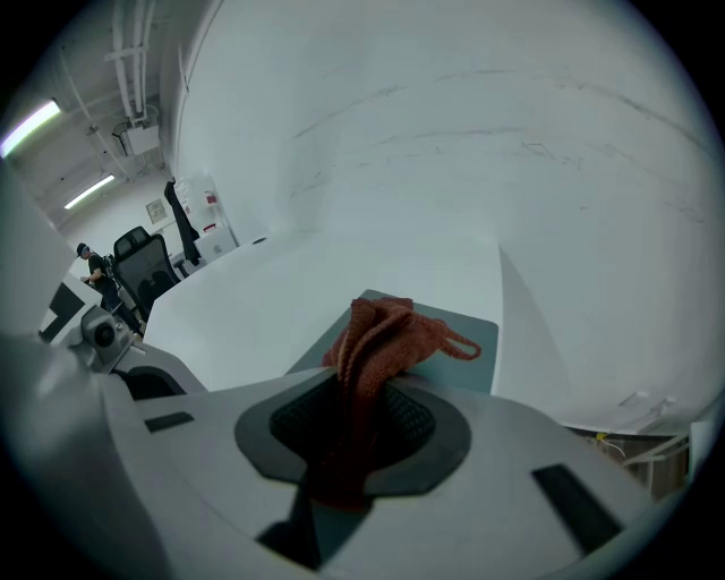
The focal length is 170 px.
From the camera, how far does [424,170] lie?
0.29 m

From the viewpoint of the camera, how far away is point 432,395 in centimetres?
6.4

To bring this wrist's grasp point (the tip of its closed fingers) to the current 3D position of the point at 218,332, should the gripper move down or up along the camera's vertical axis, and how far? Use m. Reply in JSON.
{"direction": "down", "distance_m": 0.022}

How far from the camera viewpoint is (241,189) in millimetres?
737

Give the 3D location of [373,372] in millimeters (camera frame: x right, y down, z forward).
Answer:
(6, 45, 84)

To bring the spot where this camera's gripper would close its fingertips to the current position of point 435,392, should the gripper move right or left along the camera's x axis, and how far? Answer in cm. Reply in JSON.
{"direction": "right", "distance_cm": 4.0}

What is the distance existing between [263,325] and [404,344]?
20.8 cm

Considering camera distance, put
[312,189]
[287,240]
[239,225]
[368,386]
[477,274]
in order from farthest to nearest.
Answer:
[239,225] → [287,240] → [312,189] → [477,274] → [368,386]

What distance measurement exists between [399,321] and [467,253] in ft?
0.82

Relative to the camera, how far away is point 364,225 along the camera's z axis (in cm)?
45.2

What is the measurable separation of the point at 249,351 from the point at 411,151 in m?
0.43

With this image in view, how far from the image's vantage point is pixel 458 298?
0.629 ft

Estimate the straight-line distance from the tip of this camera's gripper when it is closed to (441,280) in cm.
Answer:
17.7

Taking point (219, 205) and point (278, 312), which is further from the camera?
point (219, 205)

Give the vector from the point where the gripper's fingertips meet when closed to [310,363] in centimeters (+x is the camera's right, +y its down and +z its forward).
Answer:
(-4.0, 1.8, 4.0)

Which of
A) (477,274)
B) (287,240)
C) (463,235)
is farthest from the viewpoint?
(287,240)

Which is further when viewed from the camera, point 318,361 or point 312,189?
point 312,189

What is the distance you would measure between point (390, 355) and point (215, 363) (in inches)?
9.13

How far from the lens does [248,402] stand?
0.05 meters

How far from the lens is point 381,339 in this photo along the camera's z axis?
0.308 feet

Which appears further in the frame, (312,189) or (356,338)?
(312,189)

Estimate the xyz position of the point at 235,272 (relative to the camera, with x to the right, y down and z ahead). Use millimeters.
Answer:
(-363, -39, 424)

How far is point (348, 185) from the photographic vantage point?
0.41 meters

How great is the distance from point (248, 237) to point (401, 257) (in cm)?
113.0

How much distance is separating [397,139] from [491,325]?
369 mm

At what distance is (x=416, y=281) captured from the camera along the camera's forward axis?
0.763 ft

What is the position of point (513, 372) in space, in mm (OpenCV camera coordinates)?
(366, 208, 308)
